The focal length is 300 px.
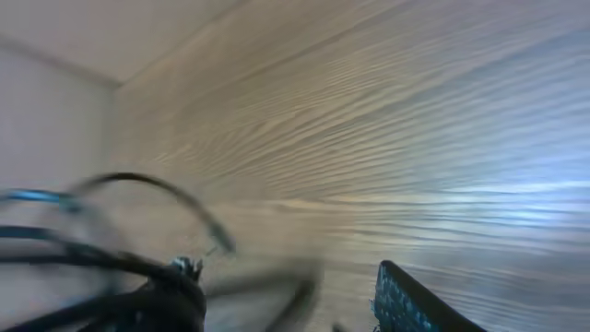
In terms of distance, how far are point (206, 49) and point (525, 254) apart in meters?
0.593

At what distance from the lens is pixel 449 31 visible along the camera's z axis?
29.7 centimetres

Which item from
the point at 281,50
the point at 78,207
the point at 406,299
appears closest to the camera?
the point at 406,299

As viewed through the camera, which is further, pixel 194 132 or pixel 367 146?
pixel 194 132

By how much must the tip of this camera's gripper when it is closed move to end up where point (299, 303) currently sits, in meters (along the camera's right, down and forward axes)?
(0.008, 0.133, 0.265)

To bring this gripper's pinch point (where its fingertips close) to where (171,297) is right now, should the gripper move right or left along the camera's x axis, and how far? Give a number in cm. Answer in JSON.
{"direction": "left", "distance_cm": 2.8}

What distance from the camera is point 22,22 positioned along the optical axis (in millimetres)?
656

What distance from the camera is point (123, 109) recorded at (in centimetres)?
83.6

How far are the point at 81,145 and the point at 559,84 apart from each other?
3.295 feet

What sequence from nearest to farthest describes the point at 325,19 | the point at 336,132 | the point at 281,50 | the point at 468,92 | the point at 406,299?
the point at 406,299, the point at 468,92, the point at 336,132, the point at 325,19, the point at 281,50

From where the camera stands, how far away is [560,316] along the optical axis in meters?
0.214

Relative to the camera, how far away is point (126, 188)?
2.409 ft

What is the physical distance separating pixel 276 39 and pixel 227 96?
13.1 cm

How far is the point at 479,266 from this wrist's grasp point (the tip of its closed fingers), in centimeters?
22.6

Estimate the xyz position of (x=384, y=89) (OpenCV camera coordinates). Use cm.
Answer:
(10.2, -8.3, 33.2)

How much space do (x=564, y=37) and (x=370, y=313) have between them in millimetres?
295

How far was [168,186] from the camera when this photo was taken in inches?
23.81

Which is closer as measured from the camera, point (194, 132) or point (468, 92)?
point (468, 92)

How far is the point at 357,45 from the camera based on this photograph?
36.5cm

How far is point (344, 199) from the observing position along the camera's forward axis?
34.3cm

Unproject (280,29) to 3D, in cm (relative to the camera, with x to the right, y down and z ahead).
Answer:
(-1.9, -20.9, 46.2)

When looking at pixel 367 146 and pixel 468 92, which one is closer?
pixel 468 92

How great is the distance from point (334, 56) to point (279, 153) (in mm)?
147

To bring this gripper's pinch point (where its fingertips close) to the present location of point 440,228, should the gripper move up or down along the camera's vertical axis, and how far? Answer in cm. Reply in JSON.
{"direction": "down", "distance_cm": 2.4}

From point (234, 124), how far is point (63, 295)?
0.680 meters

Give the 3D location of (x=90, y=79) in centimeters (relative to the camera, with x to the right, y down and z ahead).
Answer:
(-59.0, -24.8, 86.8)

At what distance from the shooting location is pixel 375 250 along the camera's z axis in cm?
30.9
